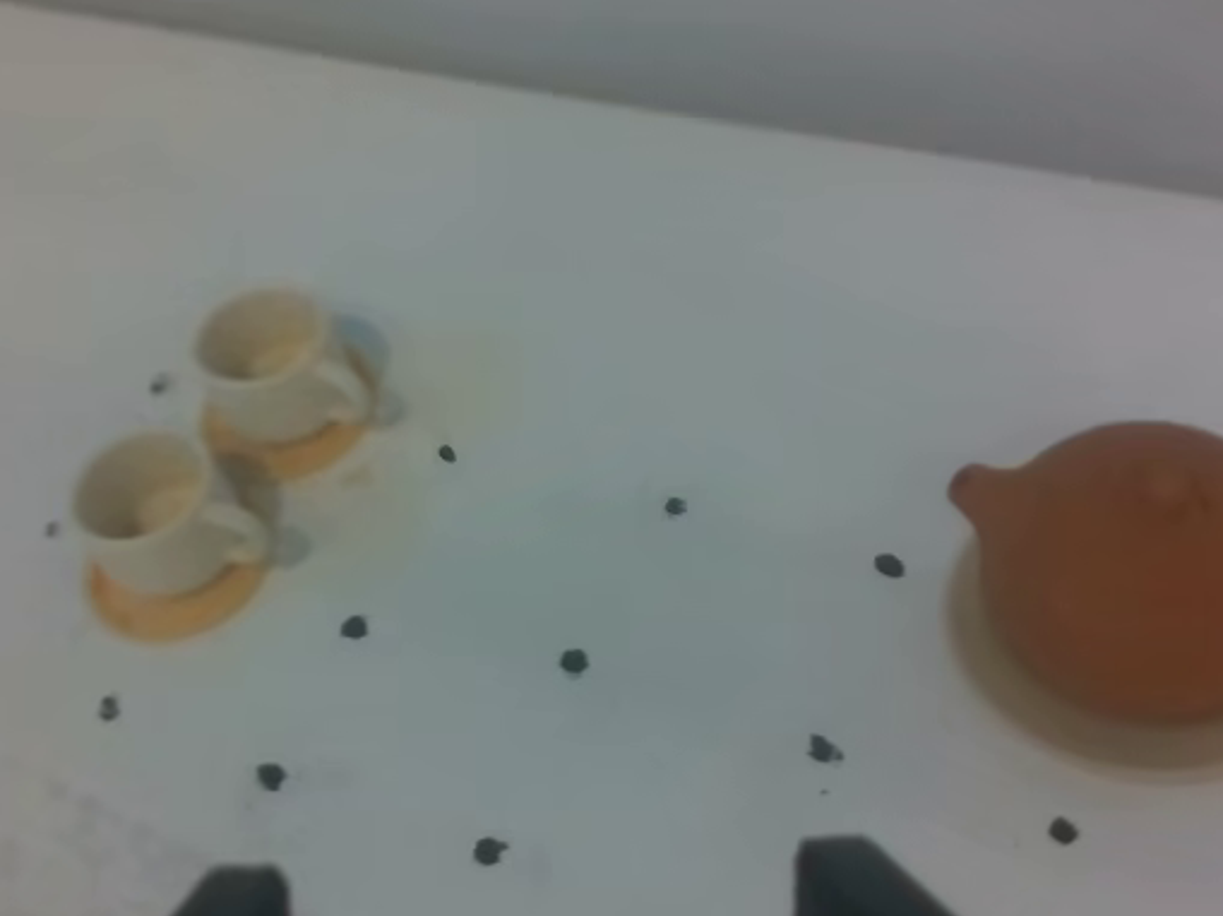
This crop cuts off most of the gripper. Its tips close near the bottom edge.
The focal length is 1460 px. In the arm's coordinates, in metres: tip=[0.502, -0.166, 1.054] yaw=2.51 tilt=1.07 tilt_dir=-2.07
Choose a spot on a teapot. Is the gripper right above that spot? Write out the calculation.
Teapot: pixel (1137, 566)
Where the gripper would land: below the image
Error right in the image ≈ 0.132 m
Error up in the image ≈ 0.183 m
Image right, in the arm's axes = (cos(yaw), sin(yaw)) = (cos(2.51), sin(2.51)) = (-0.807, 0.590)
Image up, in the arm's axes = (-sin(yaw), cos(yaw)) = (-0.590, -0.807)
Move = error right * image right + error up * image up = 0.132 * (-0.807, 0.590) + 0.183 * (-0.590, -0.807) = (-0.214, -0.070) m
Goal = tip + move = (0.502, -0.166) + (-0.214, -0.070) = (0.288, -0.236) m
Distance to move = sqrt((-0.214)^2 + (-0.070)^2) = 0.225 m
Lined up (within 0.02 m)? 0.225 >= 0.02, so no
